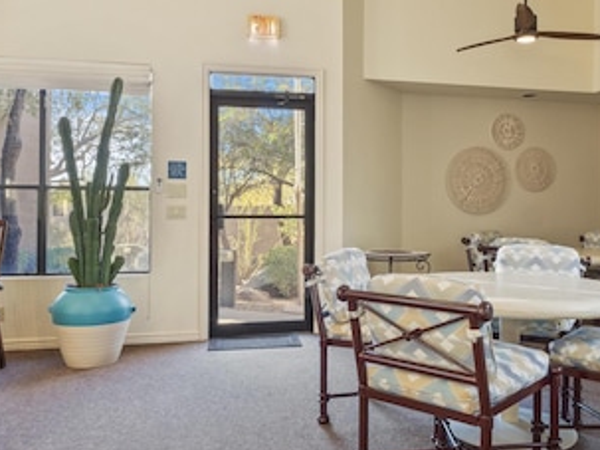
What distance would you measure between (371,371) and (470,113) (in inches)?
159

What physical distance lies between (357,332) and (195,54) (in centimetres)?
314

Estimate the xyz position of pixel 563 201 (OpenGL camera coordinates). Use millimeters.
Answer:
(2860, 261, -5687)

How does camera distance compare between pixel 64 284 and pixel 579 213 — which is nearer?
pixel 64 284

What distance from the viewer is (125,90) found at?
4.43m

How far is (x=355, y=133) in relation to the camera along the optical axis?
4.74 meters

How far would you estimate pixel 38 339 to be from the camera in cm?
449

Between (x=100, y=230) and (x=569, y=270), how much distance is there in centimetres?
313

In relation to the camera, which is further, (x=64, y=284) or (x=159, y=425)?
(x=64, y=284)

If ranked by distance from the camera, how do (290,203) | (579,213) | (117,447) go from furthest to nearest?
(579,213), (290,203), (117,447)

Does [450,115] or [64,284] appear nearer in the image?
[64,284]

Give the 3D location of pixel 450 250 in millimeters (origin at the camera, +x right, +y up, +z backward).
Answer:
(1560, -255, -5528)

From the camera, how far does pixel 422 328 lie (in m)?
1.90

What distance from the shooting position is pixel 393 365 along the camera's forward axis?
79.3 inches

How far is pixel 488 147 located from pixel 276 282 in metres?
2.62

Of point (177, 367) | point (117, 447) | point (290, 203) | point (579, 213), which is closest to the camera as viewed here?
point (117, 447)

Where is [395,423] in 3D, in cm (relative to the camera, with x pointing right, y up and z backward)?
(50, -101, -285)

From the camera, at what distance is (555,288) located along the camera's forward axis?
8.22 ft

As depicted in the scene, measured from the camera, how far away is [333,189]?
4.66 metres

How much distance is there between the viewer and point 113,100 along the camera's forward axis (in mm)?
4068

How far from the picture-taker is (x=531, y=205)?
18.5ft

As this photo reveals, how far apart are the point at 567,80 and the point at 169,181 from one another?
12.5 feet

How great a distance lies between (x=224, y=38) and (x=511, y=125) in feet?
10.1
